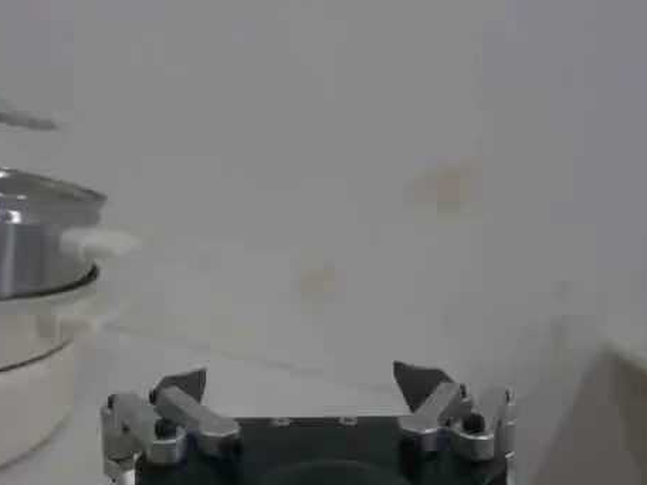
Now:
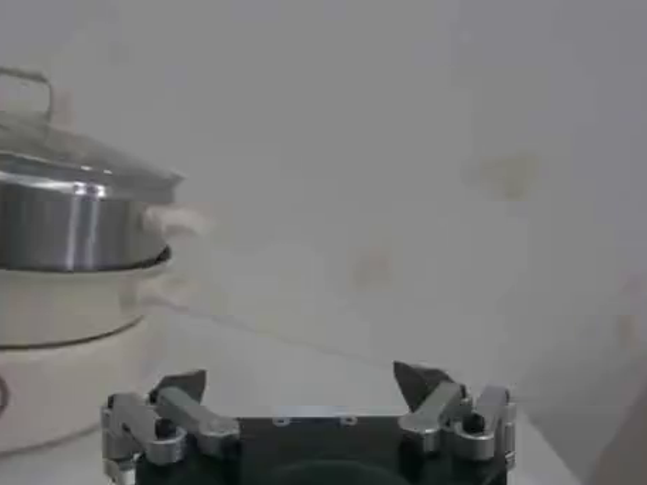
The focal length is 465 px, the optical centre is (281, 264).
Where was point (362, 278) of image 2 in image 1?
[306, 293]
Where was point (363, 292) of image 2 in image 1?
[308, 308]
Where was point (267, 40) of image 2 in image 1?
[205, 59]
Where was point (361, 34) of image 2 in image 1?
[297, 54]
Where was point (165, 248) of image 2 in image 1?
[91, 270]
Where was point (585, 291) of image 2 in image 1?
[519, 300]
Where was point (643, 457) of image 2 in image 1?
[579, 457]
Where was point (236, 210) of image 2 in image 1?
[178, 228]
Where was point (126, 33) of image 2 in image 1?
[62, 50]
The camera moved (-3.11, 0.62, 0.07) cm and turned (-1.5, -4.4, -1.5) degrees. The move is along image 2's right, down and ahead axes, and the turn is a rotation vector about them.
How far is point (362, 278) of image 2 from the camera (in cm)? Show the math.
Match in image 1: (306, 293)
Lens distortion: small
With the camera's turn undone = (306, 293) rotated by (1.5, 4.4, 1.5) degrees = (341, 282)
Shift in x = 341 − 362 = -21 px
Pixels from centre = 341 − 281 = 60 px
Depth = (focal length × move right − pixels from centre × move ahead) / shift = (465 × (-3.11) − 60 × 0.07) / (-21) = (-1446.15 − 4.2) / (-21) = -1450.35 / (-21) = 69.1 cm
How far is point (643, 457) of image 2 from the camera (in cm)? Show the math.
Match in image 1: (579, 457)
Lens distortion: too large to triangulate
Depth ≈ 69.0 cm
